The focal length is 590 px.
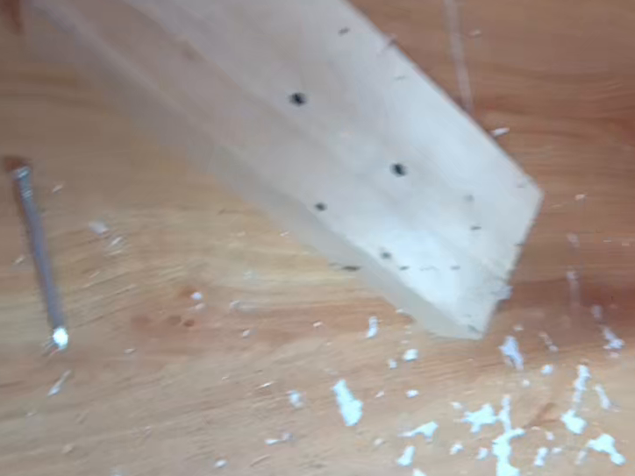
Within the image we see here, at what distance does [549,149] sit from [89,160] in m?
0.24

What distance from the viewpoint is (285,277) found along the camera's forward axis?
0.871ft

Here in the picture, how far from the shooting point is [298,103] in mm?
233

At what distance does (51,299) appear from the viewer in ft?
0.77

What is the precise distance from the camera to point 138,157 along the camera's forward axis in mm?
250

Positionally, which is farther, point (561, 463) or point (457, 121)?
point (561, 463)

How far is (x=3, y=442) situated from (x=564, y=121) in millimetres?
306

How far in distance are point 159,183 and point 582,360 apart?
0.804ft

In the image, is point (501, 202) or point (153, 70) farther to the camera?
point (501, 202)

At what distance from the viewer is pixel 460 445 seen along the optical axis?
11.37 inches

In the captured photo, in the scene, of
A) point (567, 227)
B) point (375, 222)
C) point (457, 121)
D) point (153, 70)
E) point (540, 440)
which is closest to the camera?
point (153, 70)

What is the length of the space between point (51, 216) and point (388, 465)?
0.553 ft

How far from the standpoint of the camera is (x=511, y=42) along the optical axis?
328 mm

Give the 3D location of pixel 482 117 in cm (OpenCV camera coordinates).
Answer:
(9.3, -6.3, 31.5)

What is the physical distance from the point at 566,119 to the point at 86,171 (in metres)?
0.26

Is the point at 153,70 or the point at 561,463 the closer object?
the point at 153,70

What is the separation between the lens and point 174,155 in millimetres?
255

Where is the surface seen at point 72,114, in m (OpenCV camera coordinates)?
(-0.086, -0.043, 0.243)

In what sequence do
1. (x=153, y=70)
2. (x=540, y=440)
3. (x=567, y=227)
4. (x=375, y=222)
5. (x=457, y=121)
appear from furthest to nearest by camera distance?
1. (x=567, y=227)
2. (x=540, y=440)
3. (x=457, y=121)
4. (x=375, y=222)
5. (x=153, y=70)

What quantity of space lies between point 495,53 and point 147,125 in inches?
7.50

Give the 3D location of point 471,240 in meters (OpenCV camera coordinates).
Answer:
(0.070, 0.001, 0.255)

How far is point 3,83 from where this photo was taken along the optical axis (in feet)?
0.78

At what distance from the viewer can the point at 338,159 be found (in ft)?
0.78
